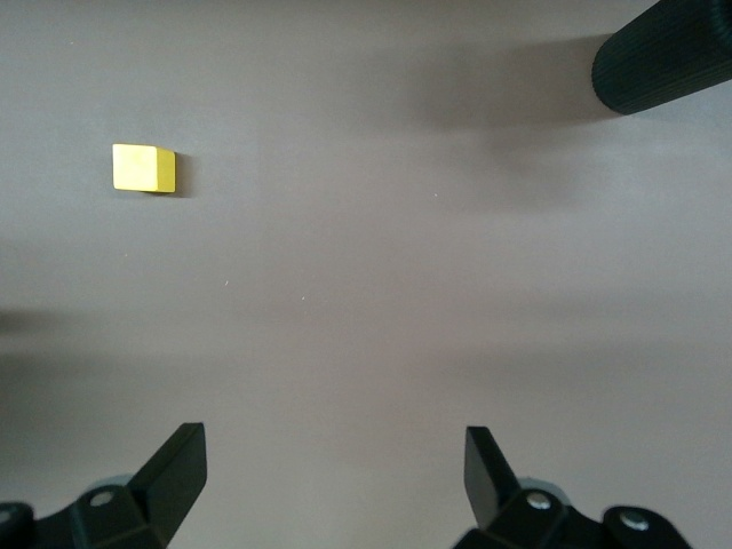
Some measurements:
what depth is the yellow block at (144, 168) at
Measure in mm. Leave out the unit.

485

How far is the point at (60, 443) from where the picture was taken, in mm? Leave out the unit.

590

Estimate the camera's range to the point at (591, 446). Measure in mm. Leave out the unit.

577

